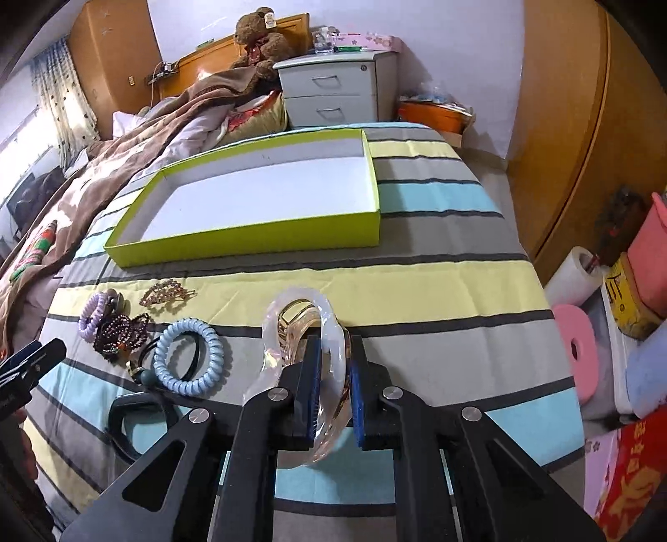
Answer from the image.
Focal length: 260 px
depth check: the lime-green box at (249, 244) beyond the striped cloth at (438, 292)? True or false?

True.

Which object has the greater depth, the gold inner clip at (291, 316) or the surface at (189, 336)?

The surface at (189, 336).

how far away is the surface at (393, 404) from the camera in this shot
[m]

0.072 m.

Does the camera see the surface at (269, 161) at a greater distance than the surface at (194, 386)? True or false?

True.

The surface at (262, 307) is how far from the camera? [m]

0.167 m.

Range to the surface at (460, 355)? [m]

0.131 m.

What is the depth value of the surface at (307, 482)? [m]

0.101 m.

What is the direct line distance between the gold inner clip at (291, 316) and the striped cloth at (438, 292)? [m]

0.095 m.

